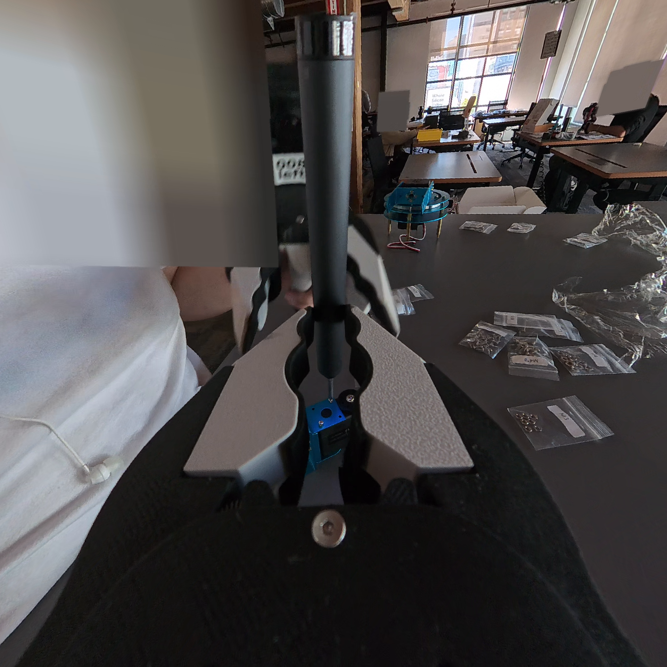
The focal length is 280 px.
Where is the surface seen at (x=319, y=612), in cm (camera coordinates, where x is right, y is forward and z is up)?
(-0.2, 4.1, -4.1)

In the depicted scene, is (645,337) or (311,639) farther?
(645,337)

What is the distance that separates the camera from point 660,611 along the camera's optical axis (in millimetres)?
150

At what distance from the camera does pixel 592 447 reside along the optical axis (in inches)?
8.61

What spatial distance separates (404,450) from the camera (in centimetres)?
6.8

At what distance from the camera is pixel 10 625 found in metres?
0.16

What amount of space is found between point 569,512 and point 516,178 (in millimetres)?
6076

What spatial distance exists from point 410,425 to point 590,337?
1.167ft

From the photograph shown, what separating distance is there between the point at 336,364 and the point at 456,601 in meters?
0.12

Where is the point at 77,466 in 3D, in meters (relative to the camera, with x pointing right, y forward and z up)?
(-0.173, 0.189, -0.089)

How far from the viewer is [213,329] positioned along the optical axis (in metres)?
2.19

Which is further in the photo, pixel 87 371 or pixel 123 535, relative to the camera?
pixel 87 371

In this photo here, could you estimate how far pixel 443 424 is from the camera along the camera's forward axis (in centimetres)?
7.4

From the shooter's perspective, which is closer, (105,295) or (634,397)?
(105,295)

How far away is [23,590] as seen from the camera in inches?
6.56

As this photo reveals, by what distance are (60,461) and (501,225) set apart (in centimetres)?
72.6

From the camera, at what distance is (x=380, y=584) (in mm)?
44

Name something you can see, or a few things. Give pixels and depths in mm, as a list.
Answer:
- dark slim screwdriver (326, 216): 103 mm
